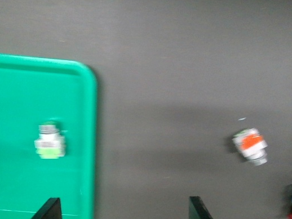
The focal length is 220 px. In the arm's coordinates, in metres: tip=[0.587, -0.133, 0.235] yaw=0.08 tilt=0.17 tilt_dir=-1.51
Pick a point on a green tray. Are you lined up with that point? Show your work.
Green tray: at (9, 177)
Going straight down, the gripper lands at: (134, 129)
Gap right in the picture ~ -0.246 m
Gap up in the picture ~ -0.093 m
Picture right, in the arm's axes = (cos(yaw), sin(yaw)) = (cos(0.08), sin(0.08)) = (0.997, 0.080)
Picture up, in the arm's axes = (-sin(yaw), cos(yaw)) = (-0.080, 0.997)
Move = gap right * picture right + gap up * picture up = -0.246 * (0.997, 0.080) + (-0.093) * (-0.080, 0.997) = (-0.238, -0.112) m
New position = tip + move = (0.587, -0.133) + (-0.238, -0.112) = (0.349, -0.245) m
Length of the move = sqrt((-0.238)**2 + (-0.112)**2) = 0.263 m
Lined up (within 0.02 m)? 0.263 >= 0.02, so no
